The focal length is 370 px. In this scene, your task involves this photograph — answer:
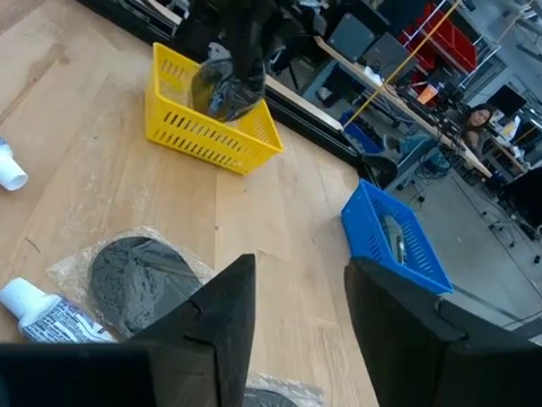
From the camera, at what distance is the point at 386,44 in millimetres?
2036

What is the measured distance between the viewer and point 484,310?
2.71m

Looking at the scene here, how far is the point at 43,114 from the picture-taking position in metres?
0.31

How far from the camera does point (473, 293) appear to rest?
2.80m

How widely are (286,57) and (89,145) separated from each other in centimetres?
191.2

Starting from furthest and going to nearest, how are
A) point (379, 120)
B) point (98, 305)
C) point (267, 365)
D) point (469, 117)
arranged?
point (379, 120)
point (469, 117)
point (267, 365)
point (98, 305)

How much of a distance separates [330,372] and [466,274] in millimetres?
3112

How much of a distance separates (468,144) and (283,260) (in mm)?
2845

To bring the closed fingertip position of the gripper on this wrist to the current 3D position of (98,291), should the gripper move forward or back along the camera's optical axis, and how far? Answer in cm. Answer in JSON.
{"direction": "forward", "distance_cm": 12.0}

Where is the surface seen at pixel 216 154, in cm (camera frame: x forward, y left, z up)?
(39.8, 5.9, 5.3)

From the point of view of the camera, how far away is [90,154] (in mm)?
310

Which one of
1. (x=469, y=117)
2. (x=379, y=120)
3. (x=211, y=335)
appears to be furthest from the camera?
(x=379, y=120)

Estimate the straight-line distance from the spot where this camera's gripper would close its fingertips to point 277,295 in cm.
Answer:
23.6

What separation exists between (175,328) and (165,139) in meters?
0.33

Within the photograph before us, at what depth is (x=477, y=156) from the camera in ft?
9.24

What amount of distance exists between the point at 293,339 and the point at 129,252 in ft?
0.50

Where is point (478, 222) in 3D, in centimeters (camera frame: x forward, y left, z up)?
(429.9, -239.9, -21.7)

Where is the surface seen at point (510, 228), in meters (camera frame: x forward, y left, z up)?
(4.211, -2.724, -0.290)

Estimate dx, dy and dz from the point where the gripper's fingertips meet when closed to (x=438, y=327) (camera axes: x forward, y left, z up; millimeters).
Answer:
(-45, -20, -2)

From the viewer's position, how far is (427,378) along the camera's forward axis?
0.209 ft

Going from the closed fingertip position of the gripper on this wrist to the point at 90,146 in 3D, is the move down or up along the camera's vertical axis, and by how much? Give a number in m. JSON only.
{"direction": "up", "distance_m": 0.069}

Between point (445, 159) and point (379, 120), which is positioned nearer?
point (445, 159)

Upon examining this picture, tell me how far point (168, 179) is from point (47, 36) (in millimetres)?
206

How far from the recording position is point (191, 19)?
50.5 centimetres

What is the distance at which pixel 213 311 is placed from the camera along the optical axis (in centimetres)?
7.0

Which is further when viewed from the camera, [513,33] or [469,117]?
[513,33]

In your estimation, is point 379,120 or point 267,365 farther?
point 379,120
